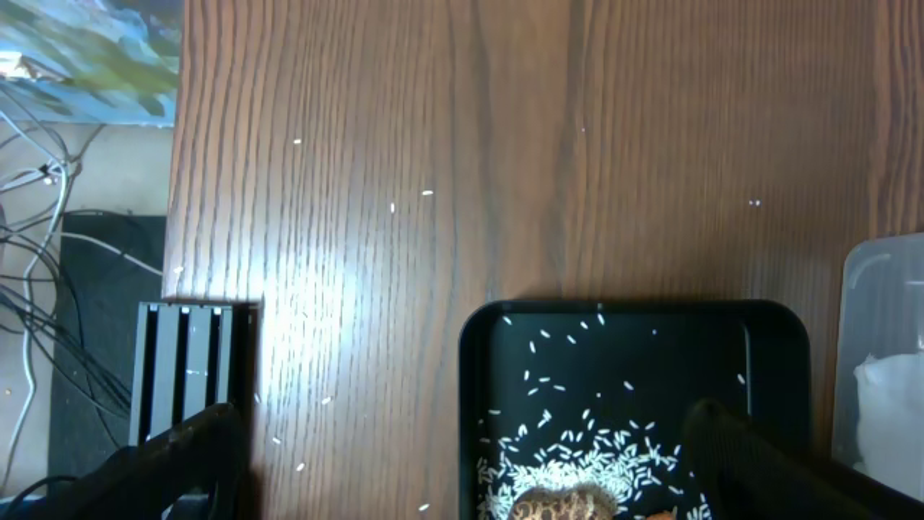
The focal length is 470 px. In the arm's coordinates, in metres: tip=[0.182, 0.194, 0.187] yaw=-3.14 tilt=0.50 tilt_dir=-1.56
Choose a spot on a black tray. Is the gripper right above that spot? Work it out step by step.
Black tray: at (722, 325)
Going straight down, the gripper lands at: (464, 336)
Offset right in the image ≈ 0.158 m
Offset up in the image ≈ 0.005 m
Image right, in the arm's axes = (cos(yaw), sin(yaw)) = (cos(-3.14), sin(-3.14)) = (-1.000, -0.002)
Image up, in the arm's axes = (-sin(yaw), cos(yaw)) = (0.002, -1.000)
Move = offset right × image right + offset up × image up = 0.158 × (-1.000, -0.002) + 0.005 × (0.002, -1.000) = (-0.158, -0.005) m
New position = tip + move = (0.182, 0.194) + (-0.158, -0.005) = (0.024, 0.189) m
Distance to move = √((-0.158)² + (-0.005)²) = 0.158 m
Lined up (within 0.02 m)? 0.158 ≥ 0.02, so no
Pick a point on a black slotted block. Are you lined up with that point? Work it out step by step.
Black slotted block: at (195, 360)
Going straight down, the gripper lands at: (464, 336)
Offset right in the image ≈ -0.162 m
Offset up in the image ≈ -0.019 m
Image right, in the arm's axes = (cos(yaw), sin(yaw)) = (cos(-3.14), sin(-3.14)) = (-1.000, -0.002)
Image up, in the arm's axes = (-sin(yaw), cos(yaw)) = (0.002, -1.000)
Move = offset right × image right + offset up × image up = -0.162 × (-1.000, -0.002) + (-0.019) × (0.002, -1.000) = (0.162, 0.019) m
New position = tip + move = (0.182, 0.194) + (0.162, 0.019) = (0.344, 0.213) m
Distance to move = √(0.162² + 0.019²) = 0.163 m
Lined up (within 0.02 m)? 0.163 ≥ 0.02, so no
